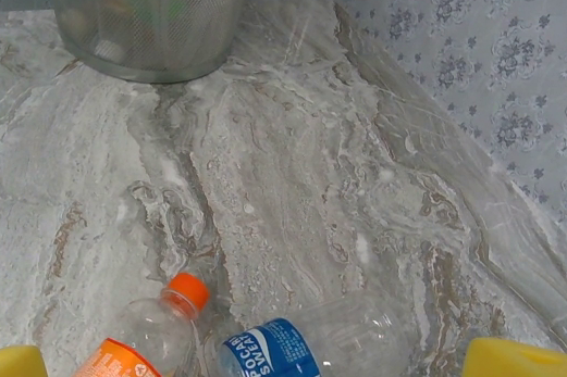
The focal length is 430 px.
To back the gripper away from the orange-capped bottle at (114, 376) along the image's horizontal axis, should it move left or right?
right
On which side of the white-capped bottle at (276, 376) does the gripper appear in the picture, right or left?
left
